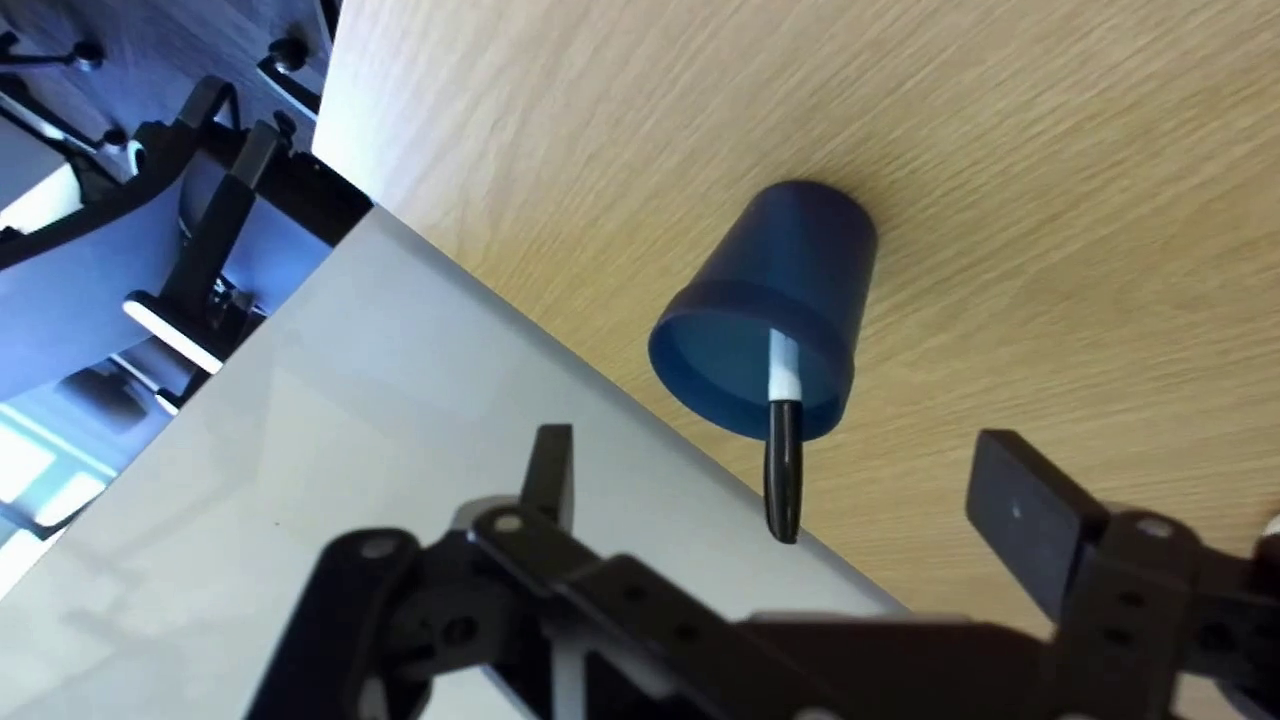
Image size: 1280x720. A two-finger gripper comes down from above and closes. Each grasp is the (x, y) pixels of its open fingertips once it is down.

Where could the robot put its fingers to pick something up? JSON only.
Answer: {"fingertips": [[656, 285], [875, 381]]}

